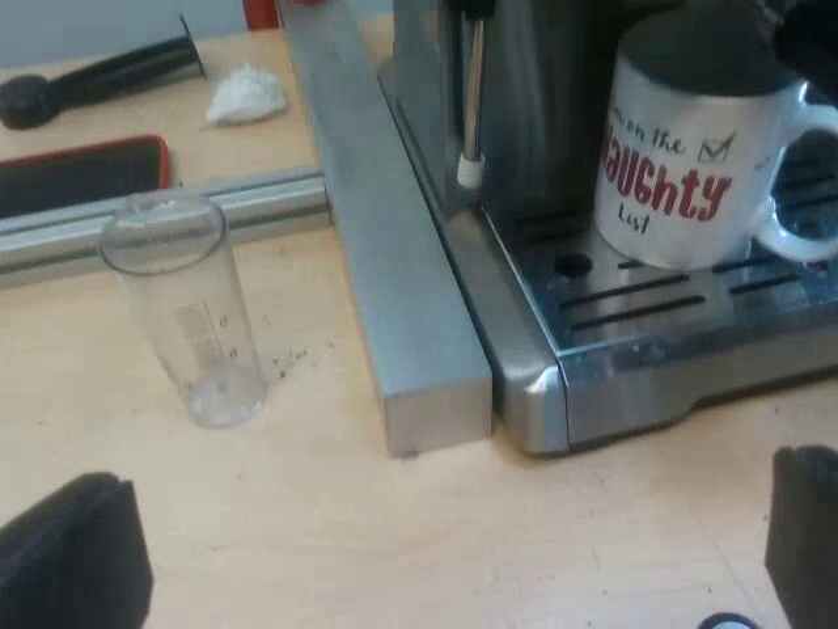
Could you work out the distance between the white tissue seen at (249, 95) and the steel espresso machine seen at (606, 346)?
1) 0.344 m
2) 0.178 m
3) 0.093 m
1) 0.344 m
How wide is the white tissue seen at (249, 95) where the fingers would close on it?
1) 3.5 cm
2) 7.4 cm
1) 3.5 cm
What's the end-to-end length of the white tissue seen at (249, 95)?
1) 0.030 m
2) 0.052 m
2) 0.052 m
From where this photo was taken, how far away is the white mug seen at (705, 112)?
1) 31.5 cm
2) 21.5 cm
1) 31.5 cm
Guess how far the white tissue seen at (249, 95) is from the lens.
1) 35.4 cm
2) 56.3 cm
2) 56.3 cm
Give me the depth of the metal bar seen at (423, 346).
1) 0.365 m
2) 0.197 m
1) 0.365 m
